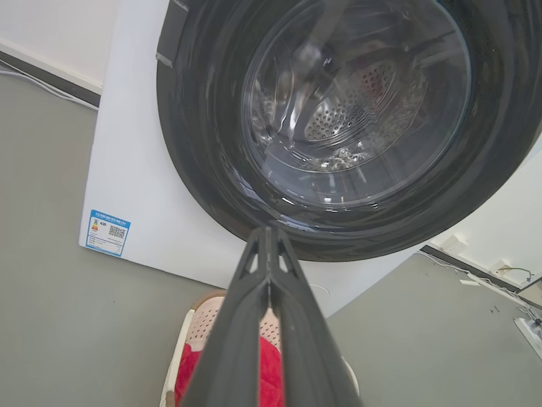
The power strip at (533, 333) is at a depth of 1139 mm.
The scene depth at pixel (65, 386) is 384 mm.
The distance from the camera to the basket at (202, 322) is 435 mm.
